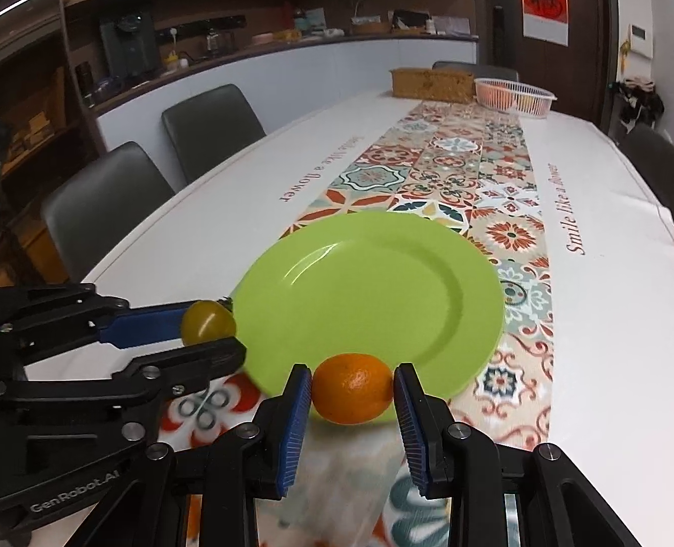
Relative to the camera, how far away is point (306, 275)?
285 millimetres

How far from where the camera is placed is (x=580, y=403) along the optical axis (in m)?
0.16

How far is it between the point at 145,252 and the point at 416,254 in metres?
0.36

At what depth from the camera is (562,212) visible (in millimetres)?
325

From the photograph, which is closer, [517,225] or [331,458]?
[331,458]

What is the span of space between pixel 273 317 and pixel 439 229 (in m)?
0.17

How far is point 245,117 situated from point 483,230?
106.8 centimetres

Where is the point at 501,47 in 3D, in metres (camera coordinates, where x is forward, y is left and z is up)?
(1.493, -1.097, 1.594)

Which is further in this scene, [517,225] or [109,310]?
[517,225]

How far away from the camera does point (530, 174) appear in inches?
16.03

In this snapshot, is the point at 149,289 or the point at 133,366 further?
the point at 149,289

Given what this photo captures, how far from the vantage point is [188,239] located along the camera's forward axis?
1.267 ft

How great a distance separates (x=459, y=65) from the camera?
37.73 inches

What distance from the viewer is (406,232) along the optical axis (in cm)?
29.6

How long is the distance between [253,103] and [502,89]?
1014 millimetres

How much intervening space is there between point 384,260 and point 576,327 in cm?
18.6

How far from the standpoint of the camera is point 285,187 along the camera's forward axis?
1.471ft

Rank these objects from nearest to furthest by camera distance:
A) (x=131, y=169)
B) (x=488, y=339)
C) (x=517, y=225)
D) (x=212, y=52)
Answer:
1. (x=488, y=339)
2. (x=517, y=225)
3. (x=131, y=169)
4. (x=212, y=52)

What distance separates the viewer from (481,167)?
431 mm

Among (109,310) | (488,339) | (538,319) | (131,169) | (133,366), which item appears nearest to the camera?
(133,366)

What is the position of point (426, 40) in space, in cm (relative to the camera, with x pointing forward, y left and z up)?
(139.0, -50.1, 138.2)

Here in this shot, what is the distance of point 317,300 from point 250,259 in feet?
0.35

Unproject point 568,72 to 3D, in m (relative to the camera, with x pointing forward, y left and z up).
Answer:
(1.346, -1.558, 1.434)
